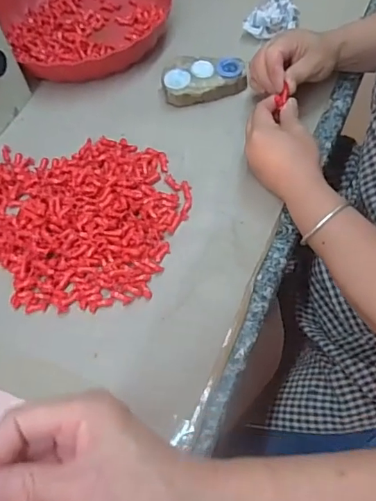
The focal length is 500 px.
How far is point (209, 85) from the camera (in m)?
0.589
